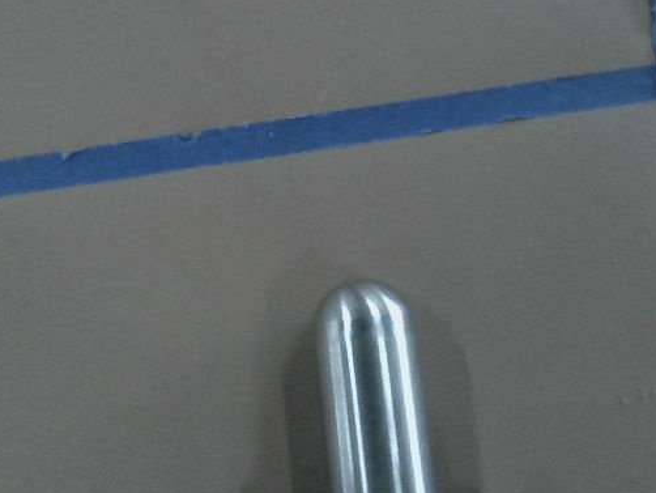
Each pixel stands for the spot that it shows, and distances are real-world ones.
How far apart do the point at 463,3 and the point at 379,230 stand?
67 millimetres

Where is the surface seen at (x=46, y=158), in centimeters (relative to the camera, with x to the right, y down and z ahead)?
(-7.5, -2.3, 16.1)

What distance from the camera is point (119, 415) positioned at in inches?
6.20

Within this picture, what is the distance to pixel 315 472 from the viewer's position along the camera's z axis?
15.8cm

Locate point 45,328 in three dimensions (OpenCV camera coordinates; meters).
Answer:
(-0.073, 0.021, 0.158)

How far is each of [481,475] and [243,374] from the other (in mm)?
67

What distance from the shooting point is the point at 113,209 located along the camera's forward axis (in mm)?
160

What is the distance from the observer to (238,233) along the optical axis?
0.528 ft

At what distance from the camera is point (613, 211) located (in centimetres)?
16.4

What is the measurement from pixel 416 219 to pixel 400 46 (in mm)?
48

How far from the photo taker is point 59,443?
0.157 m

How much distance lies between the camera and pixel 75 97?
16.2 centimetres

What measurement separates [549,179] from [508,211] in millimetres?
14

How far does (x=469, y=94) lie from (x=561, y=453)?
98 mm

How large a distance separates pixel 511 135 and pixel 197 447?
0.117 m

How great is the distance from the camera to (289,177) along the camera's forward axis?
0.162 meters

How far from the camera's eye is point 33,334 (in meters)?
0.158

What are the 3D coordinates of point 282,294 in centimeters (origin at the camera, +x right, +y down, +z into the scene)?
(-1.2, 1.3, 16.0)
